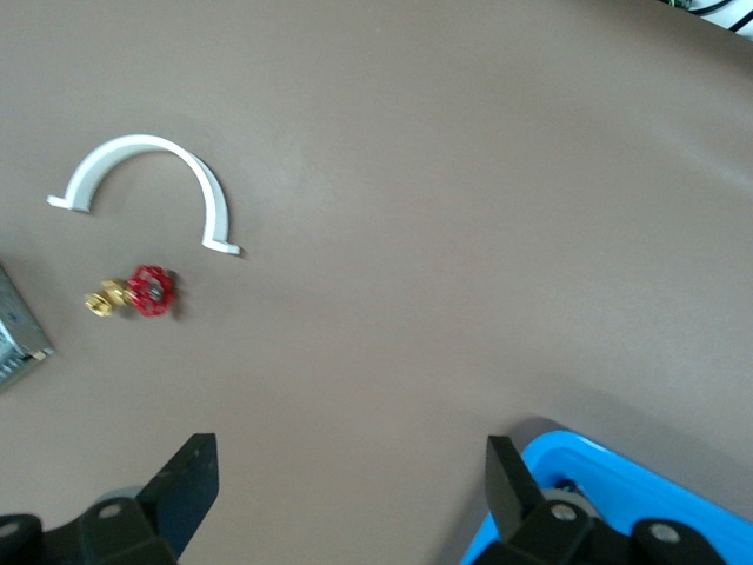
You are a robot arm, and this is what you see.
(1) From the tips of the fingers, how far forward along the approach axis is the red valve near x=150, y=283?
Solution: about 27.6 cm
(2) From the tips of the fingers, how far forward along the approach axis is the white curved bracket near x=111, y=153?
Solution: about 30.7 cm
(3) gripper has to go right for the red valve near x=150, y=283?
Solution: no
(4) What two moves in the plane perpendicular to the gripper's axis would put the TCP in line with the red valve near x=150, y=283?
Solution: left 21.1 cm, up 4.3 cm
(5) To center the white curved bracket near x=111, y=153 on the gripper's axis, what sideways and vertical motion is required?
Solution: left 26.2 cm, up 17.1 cm
